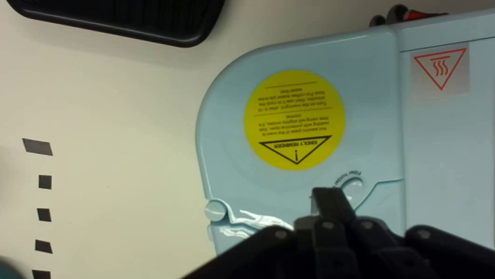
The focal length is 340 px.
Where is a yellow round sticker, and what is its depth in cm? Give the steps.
Position in the image: (295, 108)
Edges: (244, 120), (344, 120)
Apparent span = 344 − 244 = 100 px
Real span ≈ 6.4 cm
Distance = focal length × real span / apparent span = 340 × 6.4 / 100 = 21.8 cm
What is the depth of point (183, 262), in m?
0.493
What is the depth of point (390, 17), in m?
0.258
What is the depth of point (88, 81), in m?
0.428
